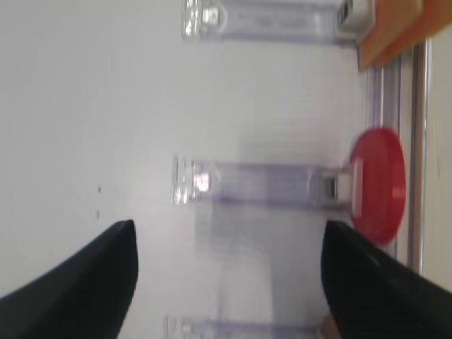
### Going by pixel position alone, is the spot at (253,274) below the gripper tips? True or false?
True.

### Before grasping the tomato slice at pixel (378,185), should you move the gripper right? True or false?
True.

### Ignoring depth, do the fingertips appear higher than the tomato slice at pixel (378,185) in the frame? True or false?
False.

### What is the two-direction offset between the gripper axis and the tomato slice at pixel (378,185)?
Right: 10.1 cm; down: 3.5 cm.

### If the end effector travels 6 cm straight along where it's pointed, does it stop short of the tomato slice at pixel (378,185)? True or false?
True.

